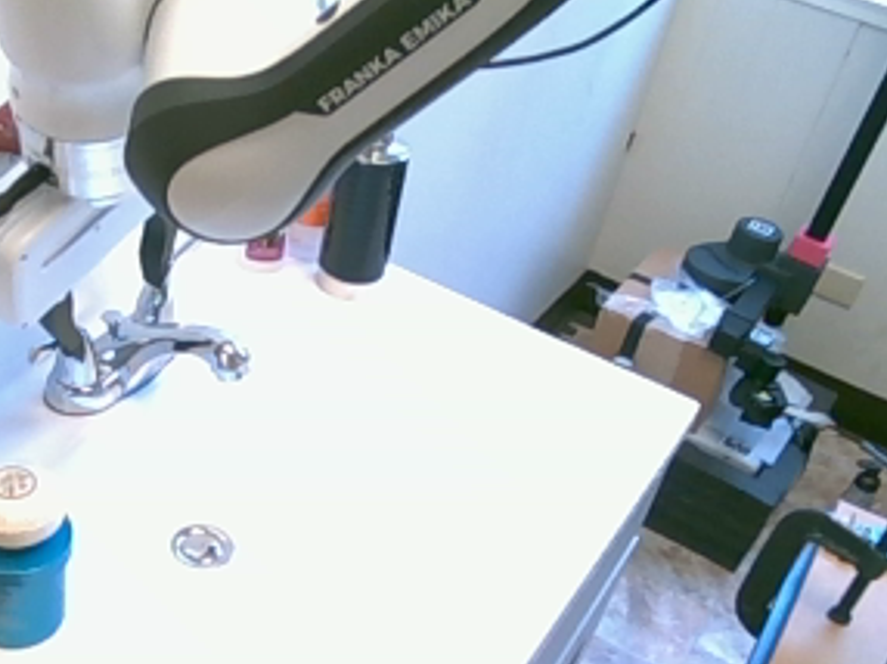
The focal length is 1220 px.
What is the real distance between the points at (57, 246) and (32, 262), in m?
0.025
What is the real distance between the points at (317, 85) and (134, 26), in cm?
13.4
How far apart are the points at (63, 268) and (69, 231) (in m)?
0.026
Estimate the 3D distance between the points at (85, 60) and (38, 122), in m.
0.061
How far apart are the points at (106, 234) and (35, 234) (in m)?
0.074
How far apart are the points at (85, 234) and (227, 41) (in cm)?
20.6
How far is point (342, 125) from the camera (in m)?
0.568
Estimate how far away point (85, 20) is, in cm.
60.8
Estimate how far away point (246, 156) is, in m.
0.575
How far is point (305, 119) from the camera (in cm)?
56.4
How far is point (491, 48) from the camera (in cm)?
54.0
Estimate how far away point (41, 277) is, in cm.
75.1
